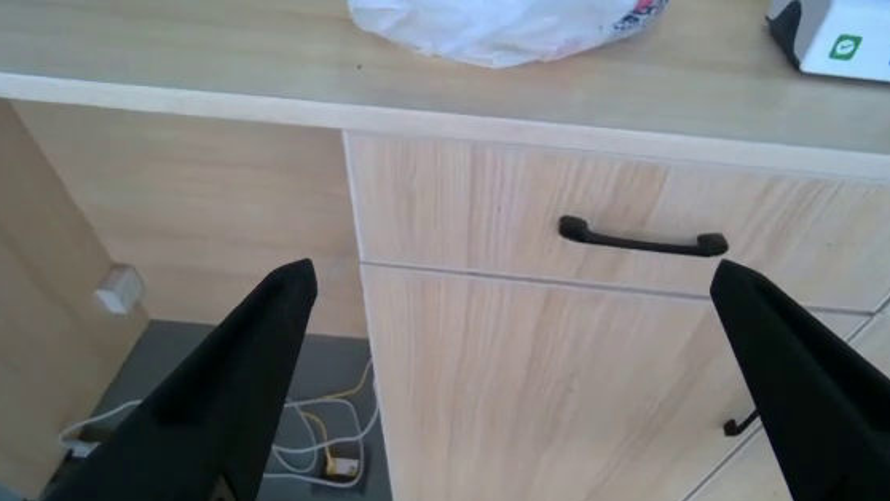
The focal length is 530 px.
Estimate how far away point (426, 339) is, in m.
0.512
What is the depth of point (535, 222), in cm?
39.8
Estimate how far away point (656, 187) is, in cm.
36.4
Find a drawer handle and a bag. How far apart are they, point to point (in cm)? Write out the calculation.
Drawer handle: pixel (573, 228), depth ≈ 38.7 cm
Bag: pixel (485, 32), depth ≈ 34.1 cm
Offset across the image ≈ 13.8 cm
Depth offset = 38.7 - 34.1 = 4.6 cm
Straight-line distance = √(offset across the image² + depth offset²) = √(13.8² + 4.6²) = 14.5 cm
